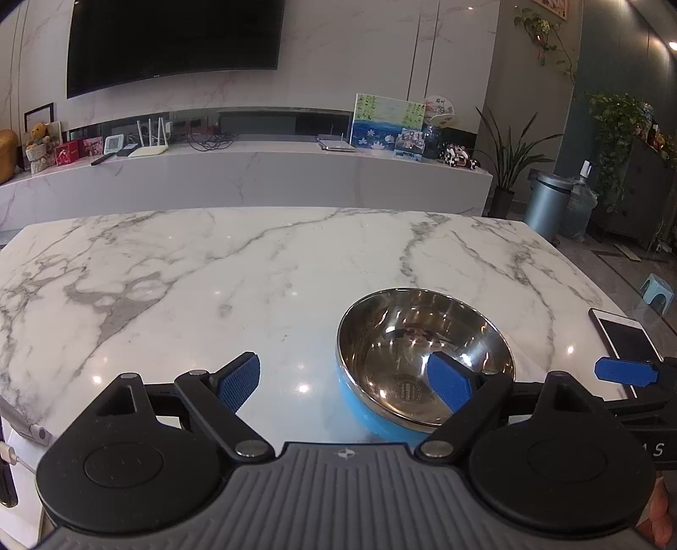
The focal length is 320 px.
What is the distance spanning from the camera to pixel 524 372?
0.287 meters

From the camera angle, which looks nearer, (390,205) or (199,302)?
(199,302)

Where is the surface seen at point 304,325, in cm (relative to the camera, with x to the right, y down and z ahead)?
(-4.0, 4.4, 31.3)

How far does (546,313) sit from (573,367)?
0.336 ft

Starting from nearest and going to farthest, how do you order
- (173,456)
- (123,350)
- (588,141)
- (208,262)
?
(173,456) < (123,350) < (208,262) < (588,141)

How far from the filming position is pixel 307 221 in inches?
20.03

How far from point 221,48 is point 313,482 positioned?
64.59 inches

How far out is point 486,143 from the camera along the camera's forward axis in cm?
170.1

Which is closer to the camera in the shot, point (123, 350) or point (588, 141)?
point (123, 350)

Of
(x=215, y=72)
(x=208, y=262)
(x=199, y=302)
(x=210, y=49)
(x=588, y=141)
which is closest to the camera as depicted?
(x=199, y=302)

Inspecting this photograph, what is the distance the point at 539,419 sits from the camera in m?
0.059

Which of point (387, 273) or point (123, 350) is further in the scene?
point (387, 273)

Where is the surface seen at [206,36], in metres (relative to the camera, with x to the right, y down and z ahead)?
(-0.644, -1.150, 1.035)

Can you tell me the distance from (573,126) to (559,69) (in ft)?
1.488

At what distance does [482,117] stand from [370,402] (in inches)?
75.96

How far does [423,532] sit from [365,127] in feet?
5.655

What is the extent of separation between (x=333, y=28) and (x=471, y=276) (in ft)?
4.892

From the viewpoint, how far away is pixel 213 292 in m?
0.335

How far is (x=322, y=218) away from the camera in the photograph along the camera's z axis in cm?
52.4

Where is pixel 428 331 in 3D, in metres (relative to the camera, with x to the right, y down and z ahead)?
(0.069, 0.041, 0.254)

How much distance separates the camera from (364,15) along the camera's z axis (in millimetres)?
1178

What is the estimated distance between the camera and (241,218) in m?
0.494

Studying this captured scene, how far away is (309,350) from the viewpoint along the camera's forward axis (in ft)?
0.939
